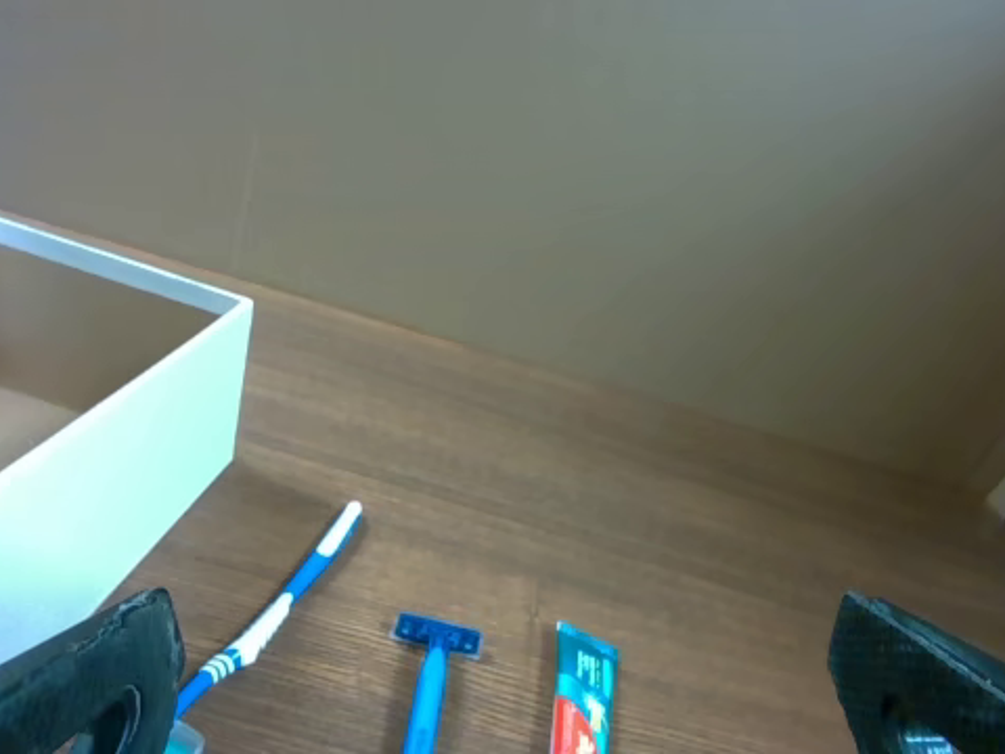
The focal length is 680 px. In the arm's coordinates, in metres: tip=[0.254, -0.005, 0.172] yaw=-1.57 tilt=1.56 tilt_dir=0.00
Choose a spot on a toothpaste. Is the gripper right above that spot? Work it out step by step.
Toothpaste: pixel (587, 658)
Where the gripper would land: below the image
Offset right in the image ≈ 0.086 m
Offset up in the image ≈ 0.166 m
Image right, in the arm's axes = (cos(yaw), sin(yaw)) = (cos(-1.57), sin(-1.57)) = (0.001, -1.000)
Image up, in the arm's axes = (-sin(yaw), cos(yaw)) = (1.000, 0.001)
Move = offset right * image right + offset up * image up = 0.086 * (0.001, -1.000) + 0.166 * (1.000, 0.001) = (0.166, -0.086) m
Goal = tip + move = (0.254, -0.005) + (0.166, -0.086) = (0.420, -0.091) m
Length of the move = sqrt(0.166^2 + (-0.086)^2) = 0.187 m
Lined up (within 0.02 m)? 0.187 >= 0.02, so no
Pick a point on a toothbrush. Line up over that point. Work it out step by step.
Toothbrush: pixel (243, 650)
Where the gripper would land: below the image
Offset right in the image ≈ -0.064 m
Offset up in the image ≈ 0.129 m
Image right, in the arm's axes = (cos(yaw), sin(yaw)) = (cos(-1.57), sin(-1.57)) = (0.001, -1.000)
Image up, in the arm's axes = (-sin(yaw), cos(yaw)) = (1.000, 0.001)
Move = offset right * image right + offset up * image up = -0.064 * (0.001, -1.000) + 0.129 * (1.000, 0.001) = (0.129, 0.064) m
Goal = tip + move = (0.254, -0.005) + (0.129, 0.064) = (0.383, 0.059) m
Length of the move = sqrt(0.129^2 + 0.064^2) = 0.144 m
Already lined up (within 0.02 m)? 0.144 >= 0.02, so no
